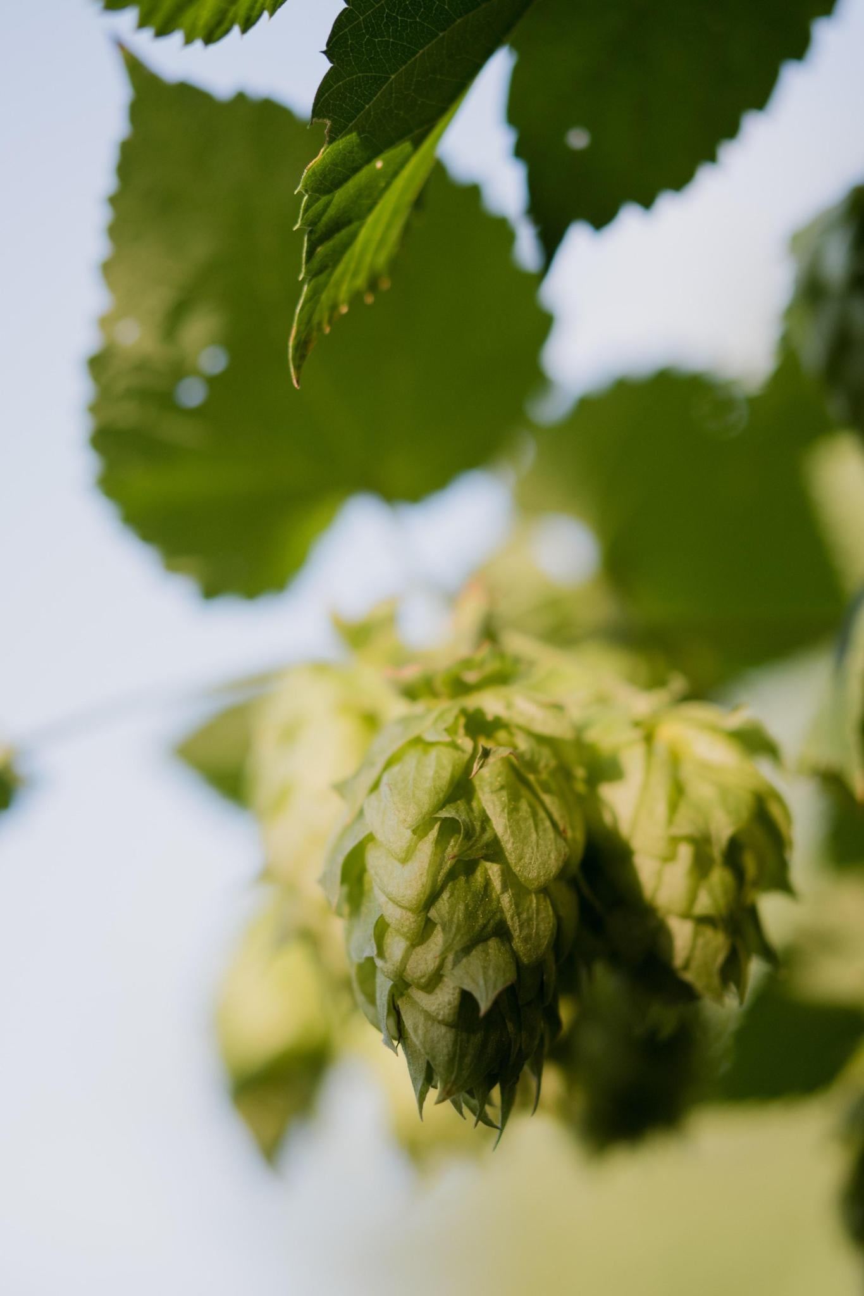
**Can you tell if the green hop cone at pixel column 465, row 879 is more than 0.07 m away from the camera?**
Yes.

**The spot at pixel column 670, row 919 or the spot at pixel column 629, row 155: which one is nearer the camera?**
The spot at pixel column 670, row 919.

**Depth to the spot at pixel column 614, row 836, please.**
0.176 m.

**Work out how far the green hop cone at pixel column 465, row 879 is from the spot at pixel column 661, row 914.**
0.024 m.

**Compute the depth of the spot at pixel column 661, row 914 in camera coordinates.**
0.174 m.

